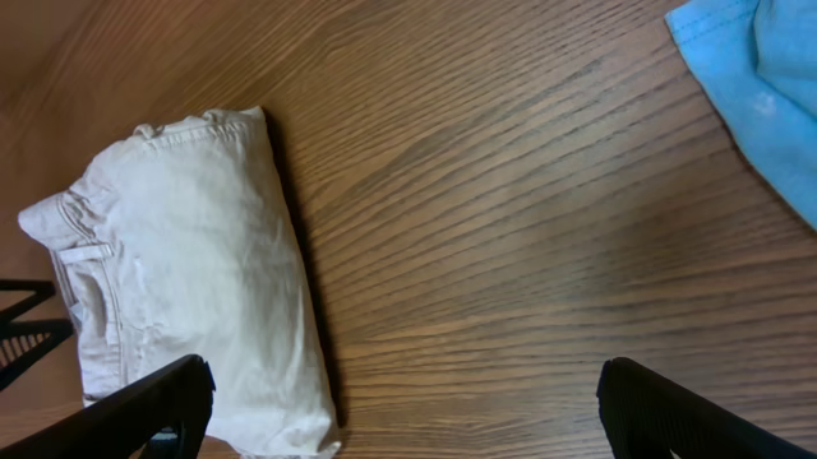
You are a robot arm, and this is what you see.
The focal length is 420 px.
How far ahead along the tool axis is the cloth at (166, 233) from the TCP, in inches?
7.8
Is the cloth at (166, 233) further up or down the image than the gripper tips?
up
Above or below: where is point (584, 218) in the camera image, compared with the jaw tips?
above
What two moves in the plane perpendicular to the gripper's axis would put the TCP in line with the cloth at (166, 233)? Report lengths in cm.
17.5 left, 5.8 down
